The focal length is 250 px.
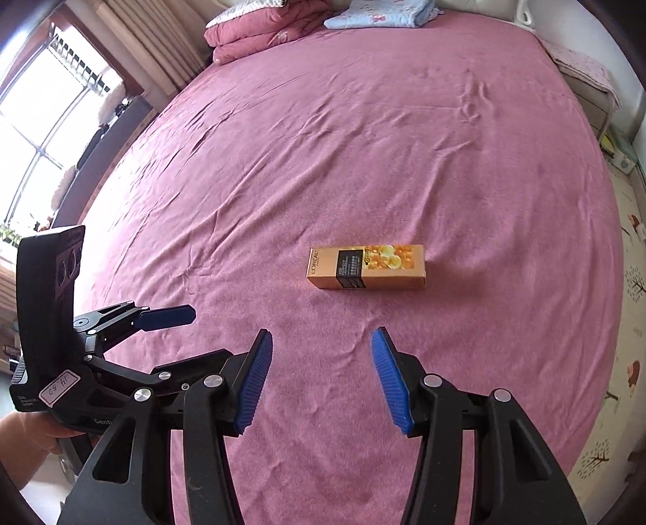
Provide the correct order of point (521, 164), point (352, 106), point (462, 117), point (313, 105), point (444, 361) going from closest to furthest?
point (444, 361) < point (521, 164) < point (462, 117) < point (352, 106) < point (313, 105)

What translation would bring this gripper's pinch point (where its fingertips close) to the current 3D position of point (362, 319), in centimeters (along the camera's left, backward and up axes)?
(-4.4, -13.6, -1.5)

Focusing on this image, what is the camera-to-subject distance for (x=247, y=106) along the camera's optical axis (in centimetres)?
56.7

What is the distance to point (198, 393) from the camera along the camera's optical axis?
0.070 meters

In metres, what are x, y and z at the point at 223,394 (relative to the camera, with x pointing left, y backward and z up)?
(0.034, -0.074, -0.043)

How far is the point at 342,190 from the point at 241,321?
0.229 meters

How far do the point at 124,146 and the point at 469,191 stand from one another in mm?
2122

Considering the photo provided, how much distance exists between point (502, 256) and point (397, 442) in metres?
0.236

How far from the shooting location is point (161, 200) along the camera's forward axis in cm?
52.9

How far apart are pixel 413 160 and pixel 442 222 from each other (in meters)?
0.112

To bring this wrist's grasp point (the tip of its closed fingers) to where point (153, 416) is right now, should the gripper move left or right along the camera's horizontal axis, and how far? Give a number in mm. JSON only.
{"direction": "left", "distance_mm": 56}

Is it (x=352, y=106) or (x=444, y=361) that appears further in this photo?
(x=352, y=106)

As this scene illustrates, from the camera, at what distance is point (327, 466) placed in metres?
0.214

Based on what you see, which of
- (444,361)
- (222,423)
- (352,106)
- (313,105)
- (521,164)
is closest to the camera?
(222,423)

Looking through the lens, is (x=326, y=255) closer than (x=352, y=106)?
Yes

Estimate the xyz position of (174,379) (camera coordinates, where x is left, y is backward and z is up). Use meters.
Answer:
(0.081, -0.110, -0.059)

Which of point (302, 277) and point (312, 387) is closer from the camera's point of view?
point (312, 387)

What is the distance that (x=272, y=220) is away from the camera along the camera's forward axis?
36.2cm

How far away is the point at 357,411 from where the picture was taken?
0.757ft

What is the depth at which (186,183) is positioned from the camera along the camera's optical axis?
50.6 centimetres

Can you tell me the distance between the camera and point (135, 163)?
0.798 meters

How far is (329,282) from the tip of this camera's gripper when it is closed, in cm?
14.7

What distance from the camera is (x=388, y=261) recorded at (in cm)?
24.2

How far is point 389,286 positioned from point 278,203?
21.4cm

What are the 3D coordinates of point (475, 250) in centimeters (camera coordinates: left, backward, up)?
(-17.8, -24.6, 2.5)

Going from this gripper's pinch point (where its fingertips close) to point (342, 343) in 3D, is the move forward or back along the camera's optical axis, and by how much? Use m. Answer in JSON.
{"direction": "forward", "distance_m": 0.134}

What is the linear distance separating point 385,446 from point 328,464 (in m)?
0.068
